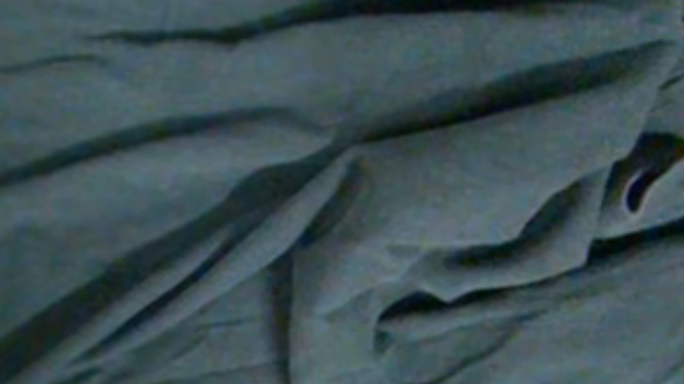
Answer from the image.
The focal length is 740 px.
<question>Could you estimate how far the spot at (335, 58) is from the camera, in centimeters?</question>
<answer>33.3 centimeters.</answer>
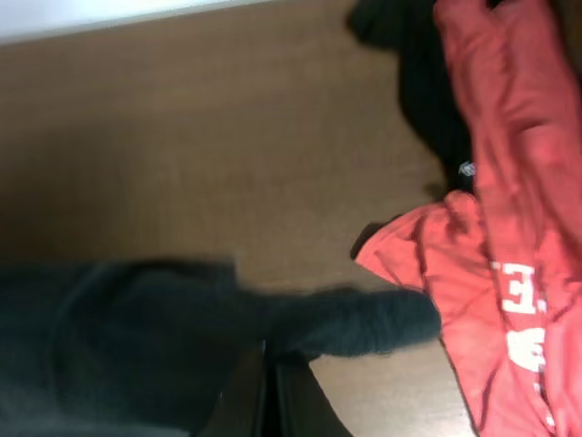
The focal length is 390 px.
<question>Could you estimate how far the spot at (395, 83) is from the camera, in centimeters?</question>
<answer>52.5 centimeters.</answer>
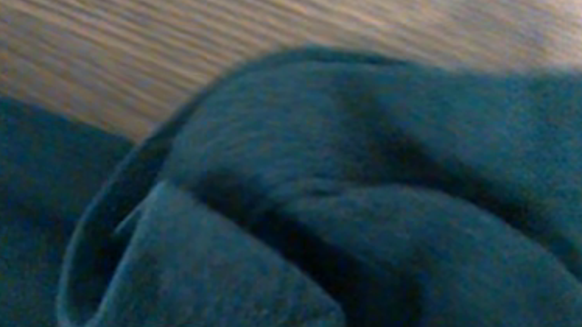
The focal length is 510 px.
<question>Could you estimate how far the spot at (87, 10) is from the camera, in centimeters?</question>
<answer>11.4 centimeters.</answer>
